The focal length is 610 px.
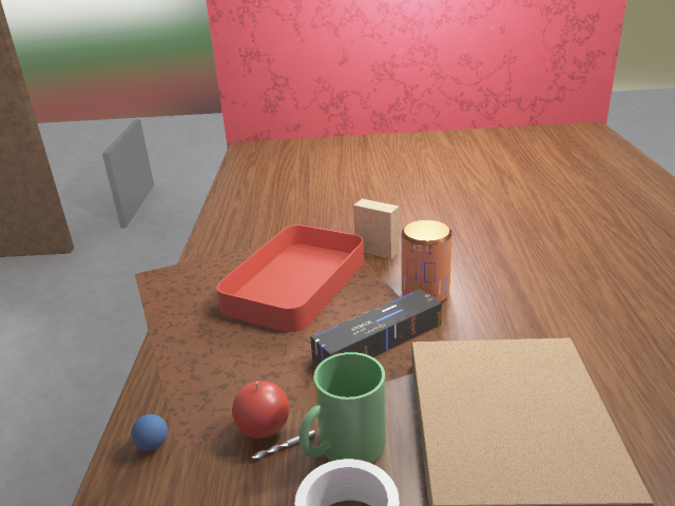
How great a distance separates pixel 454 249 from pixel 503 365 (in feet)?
1.195

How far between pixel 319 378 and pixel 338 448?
0.248 feet

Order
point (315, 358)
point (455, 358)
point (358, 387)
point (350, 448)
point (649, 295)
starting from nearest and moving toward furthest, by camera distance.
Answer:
point (350, 448), point (358, 387), point (455, 358), point (315, 358), point (649, 295)

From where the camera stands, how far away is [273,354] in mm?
837

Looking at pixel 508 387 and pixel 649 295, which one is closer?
pixel 508 387

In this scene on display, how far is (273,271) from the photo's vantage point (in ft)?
3.376

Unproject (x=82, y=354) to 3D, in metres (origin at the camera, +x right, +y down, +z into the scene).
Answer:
(-0.983, 0.393, 2.364)

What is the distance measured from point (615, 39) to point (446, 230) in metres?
0.975

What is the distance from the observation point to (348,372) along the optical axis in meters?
0.690

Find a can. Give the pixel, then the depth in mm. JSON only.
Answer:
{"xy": [426, 258], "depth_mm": 880}

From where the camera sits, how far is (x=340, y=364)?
0.682 meters

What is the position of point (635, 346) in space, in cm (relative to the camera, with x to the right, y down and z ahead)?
(39.5, 12.4, 81.3)

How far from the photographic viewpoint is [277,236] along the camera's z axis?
41.87 inches

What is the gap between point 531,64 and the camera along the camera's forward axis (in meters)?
1.563

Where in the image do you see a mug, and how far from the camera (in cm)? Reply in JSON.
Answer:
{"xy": [347, 416], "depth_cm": 62.6}

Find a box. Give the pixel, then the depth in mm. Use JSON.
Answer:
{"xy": [378, 228], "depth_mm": 1033}

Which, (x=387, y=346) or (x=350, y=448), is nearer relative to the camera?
(x=350, y=448)

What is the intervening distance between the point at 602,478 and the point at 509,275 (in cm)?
43.9

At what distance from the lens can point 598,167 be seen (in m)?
1.362

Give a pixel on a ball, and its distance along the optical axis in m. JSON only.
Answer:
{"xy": [149, 432], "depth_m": 0.676}

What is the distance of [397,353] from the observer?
2.708 feet
